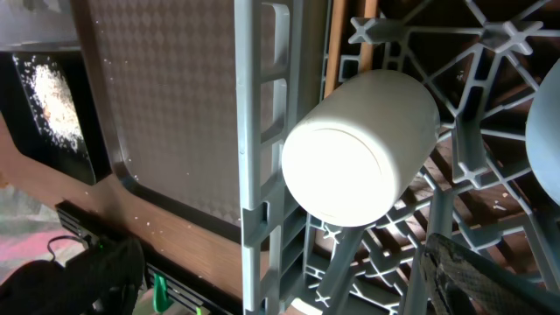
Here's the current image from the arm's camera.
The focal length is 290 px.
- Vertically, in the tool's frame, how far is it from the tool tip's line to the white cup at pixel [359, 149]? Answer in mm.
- That's 25 millimeters up, gripper frame.
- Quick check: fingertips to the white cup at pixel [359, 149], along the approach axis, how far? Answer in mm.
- 36 millimeters along the approach axis.
